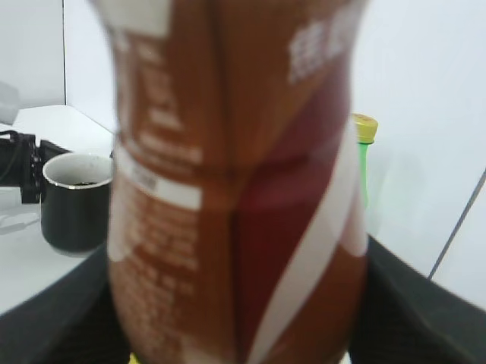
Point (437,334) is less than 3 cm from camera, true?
No.

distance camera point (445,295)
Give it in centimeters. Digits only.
7.6

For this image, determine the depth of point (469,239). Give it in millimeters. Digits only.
429

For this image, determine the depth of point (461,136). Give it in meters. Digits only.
0.414

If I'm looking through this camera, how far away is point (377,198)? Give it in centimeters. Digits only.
49.4

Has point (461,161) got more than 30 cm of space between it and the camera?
Yes.

